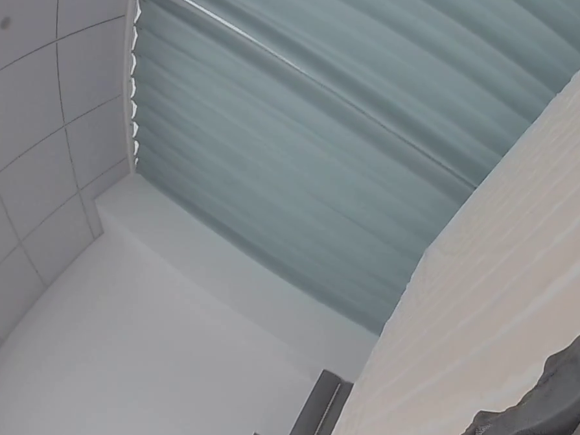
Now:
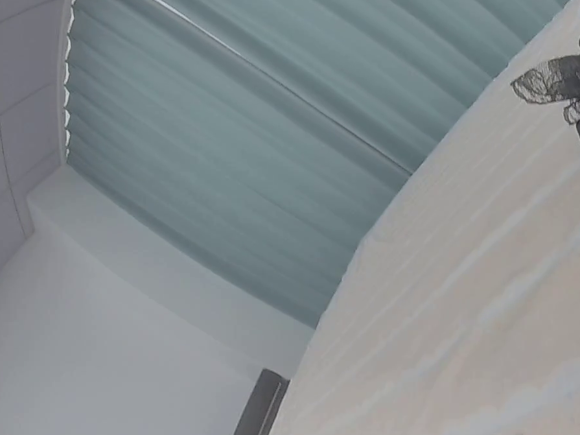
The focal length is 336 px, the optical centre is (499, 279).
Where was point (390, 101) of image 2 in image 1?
[453, 115]
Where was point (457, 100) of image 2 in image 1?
[518, 114]
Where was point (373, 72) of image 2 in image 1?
[436, 88]
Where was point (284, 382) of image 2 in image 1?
[344, 384]
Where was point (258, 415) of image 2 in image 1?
[316, 414]
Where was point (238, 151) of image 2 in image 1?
[305, 163]
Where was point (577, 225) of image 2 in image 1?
out of view
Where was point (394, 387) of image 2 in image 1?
[479, 406]
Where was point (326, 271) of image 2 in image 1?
[388, 279]
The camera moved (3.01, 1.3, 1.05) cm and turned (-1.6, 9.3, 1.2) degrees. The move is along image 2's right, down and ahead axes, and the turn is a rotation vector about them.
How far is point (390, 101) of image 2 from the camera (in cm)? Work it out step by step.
In image 1: (453, 115)
Lens distortion: too large to triangulate
Depth ≈ 132.2 cm
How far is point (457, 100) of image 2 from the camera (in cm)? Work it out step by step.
In image 1: (518, 114)
Lens distortion: too large to triangulate
Depth ≈ 131.9 cm
